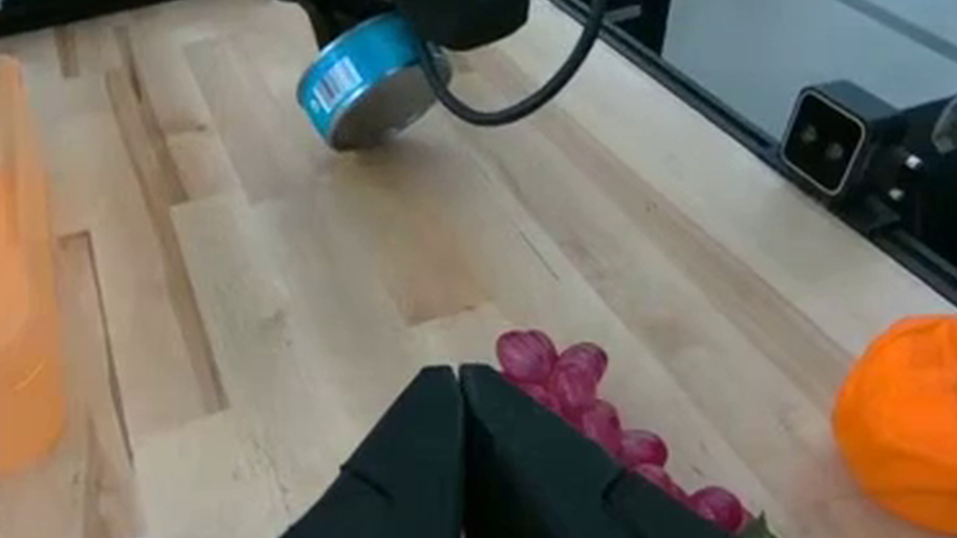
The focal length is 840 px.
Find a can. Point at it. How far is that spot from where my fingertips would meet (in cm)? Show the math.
Where the fingertips would meet: pixel (460, 396), depth ≈ 11.0 cm
Can: pixel (361, 96), depth ≈ 43.9 cm
Forward = object depth - fingertip depth = 43.9 - 11.0 = 32.9 cm
Right of the fingertips ≈ -2.2 cm
Down from the fingertips ≈ -10.0 cm
Total distance = sqrt(forward^2 + right^2 + down^2) = sqrt(32.9^2 + (-2.2)^2 + (-10.0)^2) = 34.5 cm
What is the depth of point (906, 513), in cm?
29.0
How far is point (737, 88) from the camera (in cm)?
215.2
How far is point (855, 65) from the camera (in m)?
2.205
